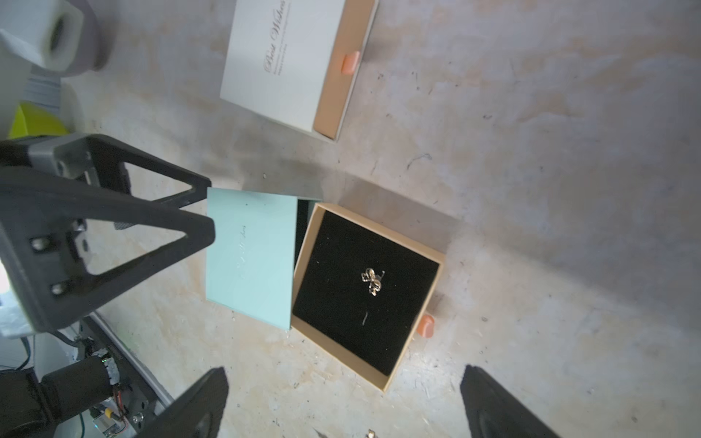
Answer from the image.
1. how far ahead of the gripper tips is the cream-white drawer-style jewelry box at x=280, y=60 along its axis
It's 0.135 m.
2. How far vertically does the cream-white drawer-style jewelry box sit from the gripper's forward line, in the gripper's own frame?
That's 0.111 m up, gripper frame.
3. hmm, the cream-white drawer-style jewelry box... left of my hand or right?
Left, judging by the image.
